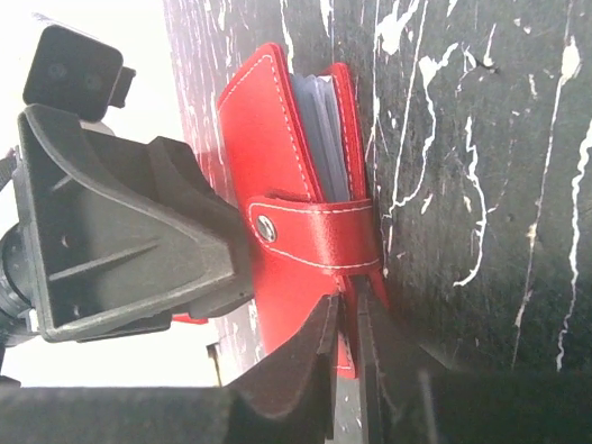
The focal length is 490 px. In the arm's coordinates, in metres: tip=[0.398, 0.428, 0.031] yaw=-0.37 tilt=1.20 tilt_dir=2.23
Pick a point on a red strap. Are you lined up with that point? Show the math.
Red strap: at (320, 235)
Spot straight below the gripper: (349, 303)
Gap right in the image ~ -0.005 m
Gap up in the image ~ 0.022 m
Image right, in the arm's axes = (cos(yaw), sin(yaw)) = (cos(-0.37), sin(-0.37)) = (0.932, -0.362)
Image up, in the arm's axes = (-sin(yaw), cos(yaw)) = (0.362, 0.932)
Move = gap right * image right + gap up * image up = -0.005 * (0.932, -0.362) + 0.022 * (0.362, 0.932) = (0.003, 0.022) m
Target = tip + move = (0.398, 0.428) + (0.003, 0.022) = (0.401, 0.450) m
Length of the move = sqrt(0.003**2 + 0.022**2) = 0.022 m
Lined up (within 0.02 m)? 0.022 >= 0.02, so no
